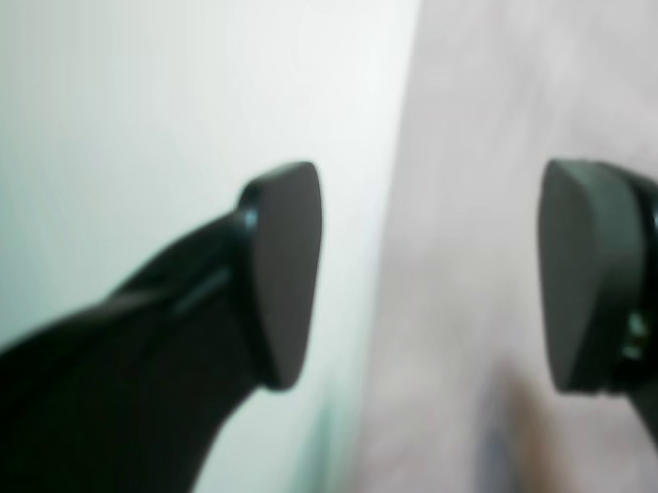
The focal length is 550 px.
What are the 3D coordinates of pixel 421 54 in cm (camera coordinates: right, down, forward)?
(3.8, -7.9, 22.2)

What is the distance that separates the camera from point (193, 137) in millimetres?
243

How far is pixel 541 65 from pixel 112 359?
7.68 inches

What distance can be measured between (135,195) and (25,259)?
0.167 ft

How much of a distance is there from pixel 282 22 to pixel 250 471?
181 millimetres

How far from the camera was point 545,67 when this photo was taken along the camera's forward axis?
0.205m

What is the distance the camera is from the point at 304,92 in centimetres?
23.3

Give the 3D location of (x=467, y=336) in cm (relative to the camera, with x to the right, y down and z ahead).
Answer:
(4.9, 3.2, 18.9)

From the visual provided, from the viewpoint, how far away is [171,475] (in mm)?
78

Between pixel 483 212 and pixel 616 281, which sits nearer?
pixel 616 281

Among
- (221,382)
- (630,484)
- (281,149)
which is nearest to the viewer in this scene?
(221,382)

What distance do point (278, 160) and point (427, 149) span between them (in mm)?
60

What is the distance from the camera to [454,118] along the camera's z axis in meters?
0.211

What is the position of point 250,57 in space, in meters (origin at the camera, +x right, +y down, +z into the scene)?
(-0.032, -0.082, 0.245)

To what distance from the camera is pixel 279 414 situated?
0.201 m

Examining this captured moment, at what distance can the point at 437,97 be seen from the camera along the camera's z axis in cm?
21.5

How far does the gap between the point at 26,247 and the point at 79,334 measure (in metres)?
0.206

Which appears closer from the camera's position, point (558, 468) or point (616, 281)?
point (616, 281)

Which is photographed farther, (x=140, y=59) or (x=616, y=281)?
(x=140, y=59)

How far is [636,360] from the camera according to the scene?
0.260 feet

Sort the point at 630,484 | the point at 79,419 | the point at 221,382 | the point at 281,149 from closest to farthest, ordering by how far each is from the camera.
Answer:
the point at 79,419 → the point at 221,382 → the point at 630,484 → the point at 281,149

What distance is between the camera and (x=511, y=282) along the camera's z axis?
18.8 cm

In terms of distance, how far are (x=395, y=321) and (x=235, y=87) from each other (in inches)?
4.82
